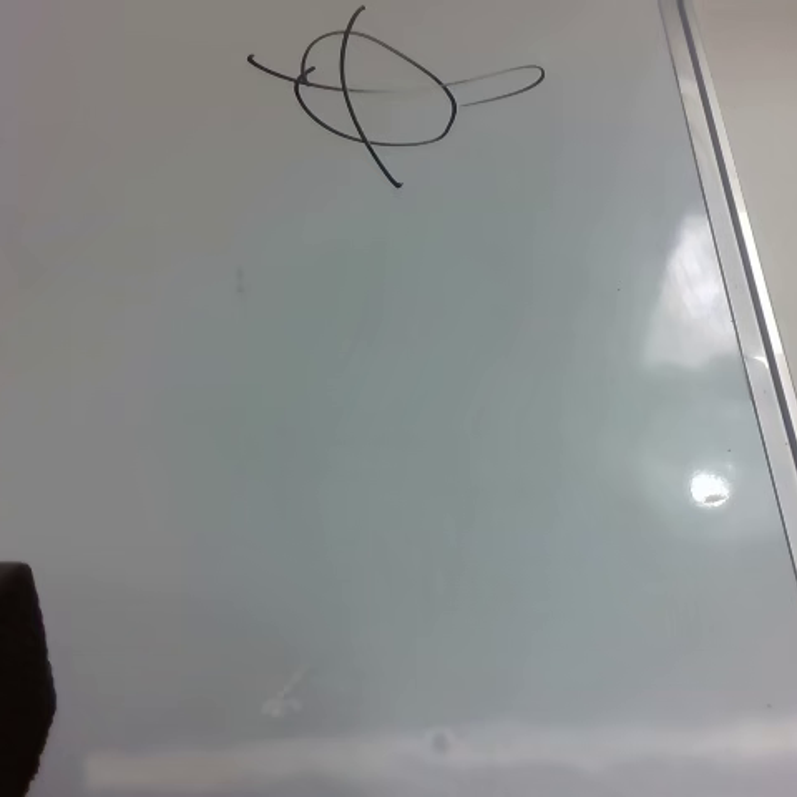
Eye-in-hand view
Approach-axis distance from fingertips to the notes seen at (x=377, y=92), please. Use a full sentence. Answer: Depth-wise, along the approach, the notes seen at (x=377, y=92) lies in front of the fingers by 42.8 cm.
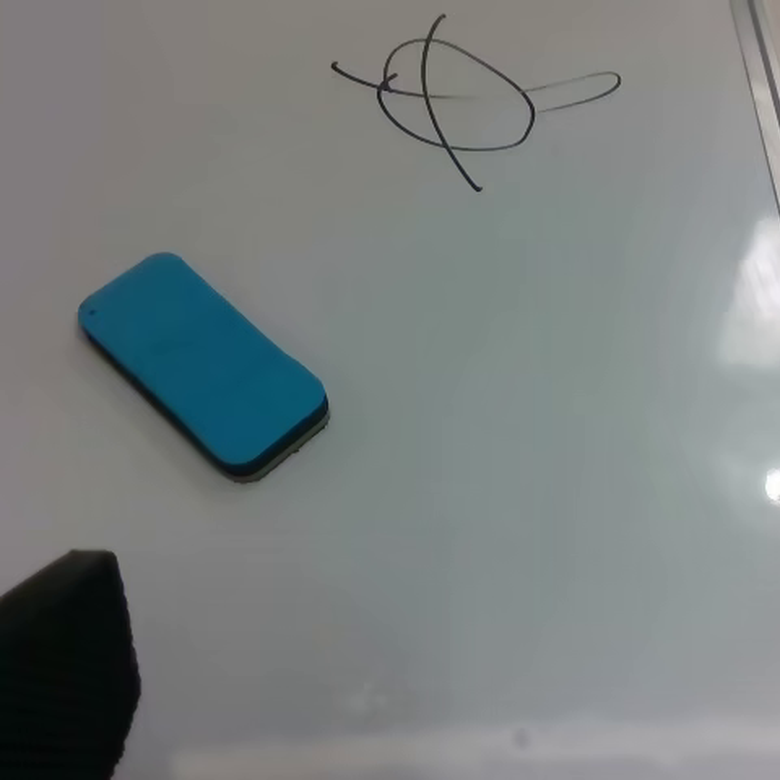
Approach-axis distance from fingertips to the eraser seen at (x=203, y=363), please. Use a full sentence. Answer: Depth-wise, along the approach, the eraser seen at (x=203, y=363) lies in front of the fingers by 27.3 cm.
